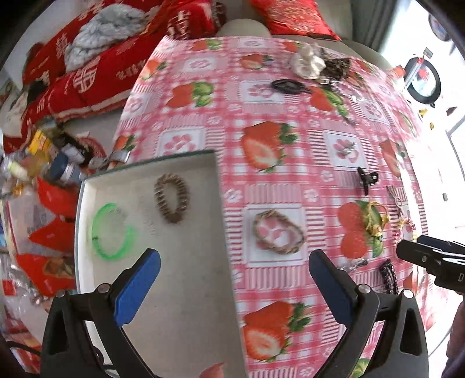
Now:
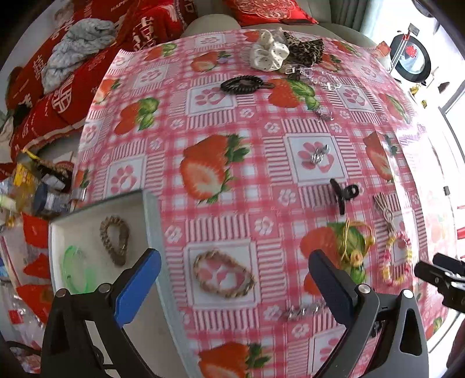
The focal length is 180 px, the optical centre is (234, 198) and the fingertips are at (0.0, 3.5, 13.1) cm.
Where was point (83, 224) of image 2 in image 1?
[126, 183]
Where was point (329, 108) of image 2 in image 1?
[354, 116]
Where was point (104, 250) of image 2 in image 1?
[153, 208]
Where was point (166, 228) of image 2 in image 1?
[227, 190]
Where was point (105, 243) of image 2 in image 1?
[159, 199]
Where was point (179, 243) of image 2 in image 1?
[239, 204]
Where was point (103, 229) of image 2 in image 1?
[158, 185]
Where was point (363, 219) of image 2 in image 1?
[380, 202]
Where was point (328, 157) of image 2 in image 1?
[355, 152]
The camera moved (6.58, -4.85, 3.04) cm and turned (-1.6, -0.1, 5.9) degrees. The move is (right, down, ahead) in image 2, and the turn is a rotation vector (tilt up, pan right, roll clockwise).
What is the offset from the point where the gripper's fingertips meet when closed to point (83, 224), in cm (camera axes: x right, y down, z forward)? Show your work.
Match in image 1: (126, 183)
Lens distortion: too large to triangulate
Estimated depth ≈ 18.7 cm
Right of the camera ≈ -21.7 cm
Down from the camera ≈ 3.7 cm
From the fingertips = (right, down, depth) − fingertips = (-21.7, 3.7, 18.7) − (0.0, 3.5, 13.1) = (-21.7, 0.2, 5.6) cm
Between the fingers? no
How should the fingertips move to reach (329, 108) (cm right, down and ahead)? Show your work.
Match in image 1: (354, 116)
Lens distortion: too large to triangulate
Estimated depth ≈ 22.4 cm
Right of the camera ≈ 14.6 cm
Down from the camera ≈ -13.9 cm
From the fingertips = (right, down, depth) − fingertips = (14.6, -13.9, 22.4) − (0.0, 3.5, 13.1) = (14.6, -17.4, 9.3) cm
Between the fingers? no
